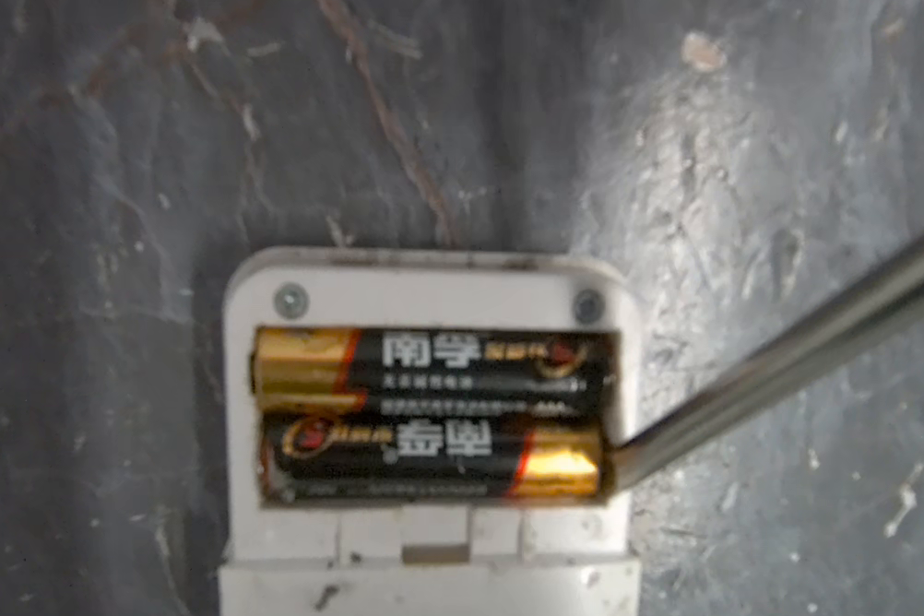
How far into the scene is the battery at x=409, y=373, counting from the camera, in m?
Approximately 0.074 m.
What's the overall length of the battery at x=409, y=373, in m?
Approximately 0.044 m.
